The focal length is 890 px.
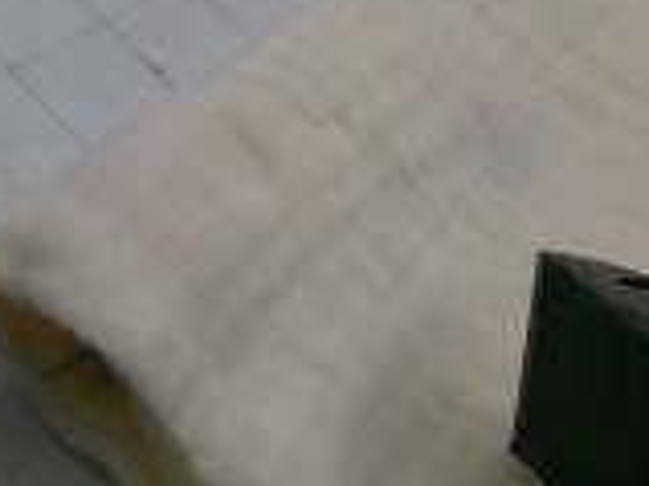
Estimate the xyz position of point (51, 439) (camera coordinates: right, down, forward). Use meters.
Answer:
(-0.033, 0.024, 0.103)

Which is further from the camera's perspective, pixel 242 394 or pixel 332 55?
pixel 332 55

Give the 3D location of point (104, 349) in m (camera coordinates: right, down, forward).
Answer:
(-0.021, 0.010, 0.082)

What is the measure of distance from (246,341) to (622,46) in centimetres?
9.6

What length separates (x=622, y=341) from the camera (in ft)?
0.272

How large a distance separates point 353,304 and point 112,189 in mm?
33

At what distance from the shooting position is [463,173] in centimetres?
13.3

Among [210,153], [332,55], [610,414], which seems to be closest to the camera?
[610,414]

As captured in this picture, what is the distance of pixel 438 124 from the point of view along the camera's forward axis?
135mm

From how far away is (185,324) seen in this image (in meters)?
0.094

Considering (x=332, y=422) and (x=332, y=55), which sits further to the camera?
(x=332, y=55)

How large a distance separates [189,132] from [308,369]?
0.033 m

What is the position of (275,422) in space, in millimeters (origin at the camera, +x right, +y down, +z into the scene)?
(-5, 19, 95)

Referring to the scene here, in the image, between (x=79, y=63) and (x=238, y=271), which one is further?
(x=79, y=63)

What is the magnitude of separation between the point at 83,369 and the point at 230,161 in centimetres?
3.2

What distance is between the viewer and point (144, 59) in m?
0.141

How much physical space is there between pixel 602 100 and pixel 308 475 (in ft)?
0.290

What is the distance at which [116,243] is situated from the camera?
0.312ft

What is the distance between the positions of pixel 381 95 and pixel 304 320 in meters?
0.041

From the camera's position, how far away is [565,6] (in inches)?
6.37

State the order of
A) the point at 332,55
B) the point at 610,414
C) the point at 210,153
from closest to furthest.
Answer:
the point at 610,414 → the point at 210,153 → the point at 332,55

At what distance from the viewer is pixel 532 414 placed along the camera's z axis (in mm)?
96

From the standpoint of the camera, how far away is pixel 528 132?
0.469 feet
